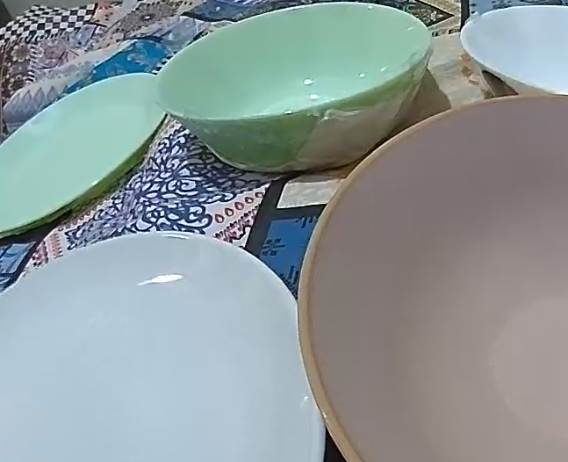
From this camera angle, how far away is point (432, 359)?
0.145 m

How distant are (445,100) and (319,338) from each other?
0.667 feet

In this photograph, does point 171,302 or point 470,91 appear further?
point 470,91

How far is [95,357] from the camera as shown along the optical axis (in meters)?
0.178

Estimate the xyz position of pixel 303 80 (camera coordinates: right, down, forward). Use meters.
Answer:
(0.013, -0.094, 0.328)

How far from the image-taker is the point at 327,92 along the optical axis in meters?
0.320

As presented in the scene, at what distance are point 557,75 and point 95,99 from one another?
354 millimetres

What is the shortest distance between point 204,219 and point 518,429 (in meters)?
0.155

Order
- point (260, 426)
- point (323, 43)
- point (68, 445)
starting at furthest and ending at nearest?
1. point (323, 43)
2. point (68, 445)
3. point (260, 426)

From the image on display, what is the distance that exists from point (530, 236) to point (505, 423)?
0.204 ft

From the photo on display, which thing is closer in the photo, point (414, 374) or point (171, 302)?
point (414, 374)

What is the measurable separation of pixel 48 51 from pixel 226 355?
0.926m

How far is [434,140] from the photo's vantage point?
16.6 centimetres

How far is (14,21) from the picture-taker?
921mm

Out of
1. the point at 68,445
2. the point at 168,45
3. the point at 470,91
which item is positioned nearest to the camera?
the point at 68,445

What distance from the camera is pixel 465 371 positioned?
0.482ft

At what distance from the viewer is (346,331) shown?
13.0 centimetres

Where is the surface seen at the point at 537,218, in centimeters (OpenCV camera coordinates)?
(8.3, -0.8, 16.5)

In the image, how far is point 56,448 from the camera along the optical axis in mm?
159

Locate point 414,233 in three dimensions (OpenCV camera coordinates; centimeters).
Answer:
(3.9, 0.0, 15.9)

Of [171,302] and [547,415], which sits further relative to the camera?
[171,302]

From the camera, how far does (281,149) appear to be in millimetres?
243

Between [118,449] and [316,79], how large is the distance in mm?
247
